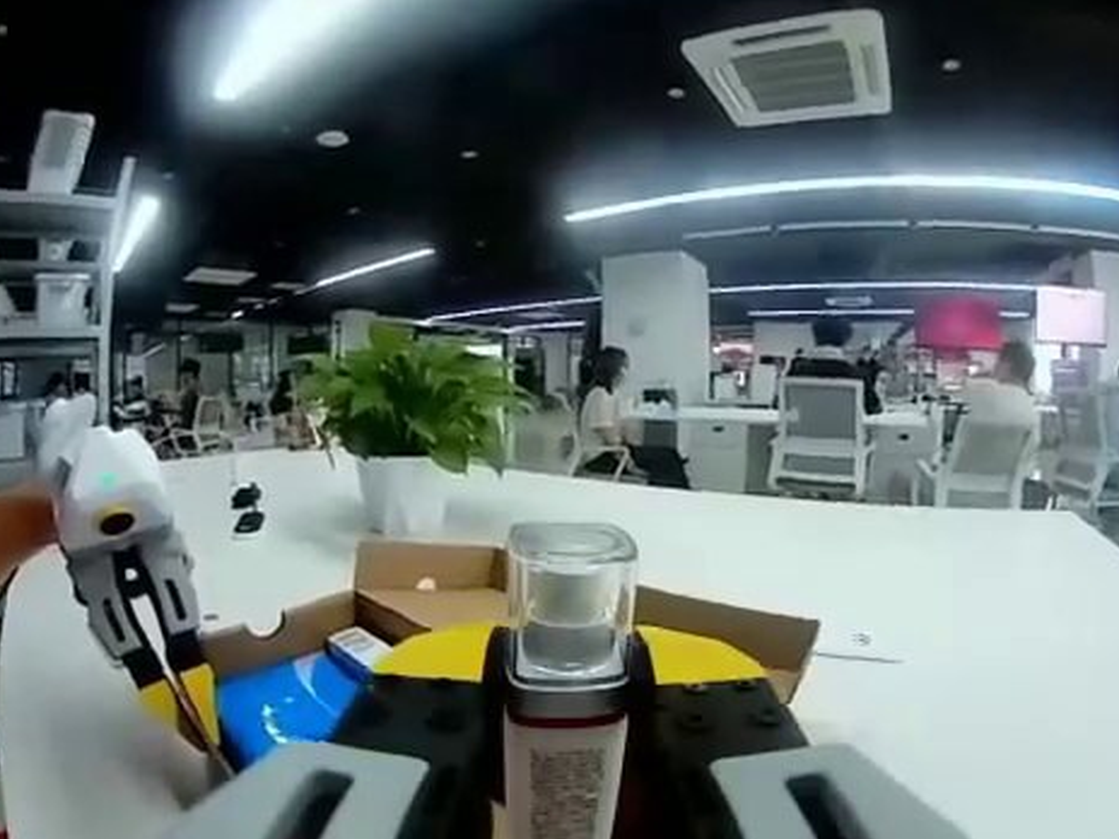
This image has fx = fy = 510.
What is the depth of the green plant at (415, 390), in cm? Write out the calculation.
True span: about 17.4 cm
Endpoints: (401, 454), (427, 343)
Span in the image = sqrt((427 - 401)^2 + (454 - 343)^2) = 114 px
Depth = focal length * true span / span in the image = 510 * 17.4 / 114 = 77.8 cm
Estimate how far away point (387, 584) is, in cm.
36.8
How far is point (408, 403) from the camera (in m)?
0.738
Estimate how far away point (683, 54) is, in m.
1.871
